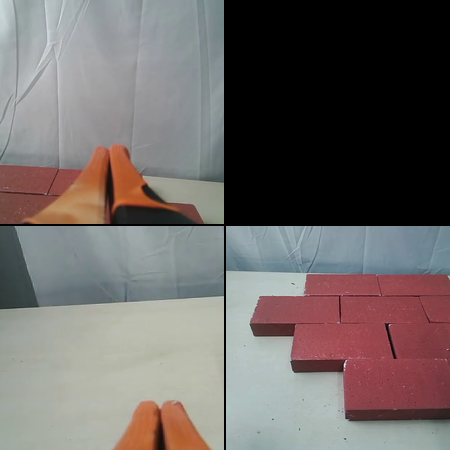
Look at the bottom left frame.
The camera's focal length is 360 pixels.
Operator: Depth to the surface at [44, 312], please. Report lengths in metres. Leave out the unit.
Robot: 0.707
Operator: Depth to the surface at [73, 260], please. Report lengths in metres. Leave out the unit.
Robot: 0.719
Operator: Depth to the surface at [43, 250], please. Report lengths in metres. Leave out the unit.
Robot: 0.717
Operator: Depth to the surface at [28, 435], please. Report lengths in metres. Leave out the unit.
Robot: 0.406
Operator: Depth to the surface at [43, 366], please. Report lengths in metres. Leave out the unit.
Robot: 0.530
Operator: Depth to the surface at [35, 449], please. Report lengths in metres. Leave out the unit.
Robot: 0.385
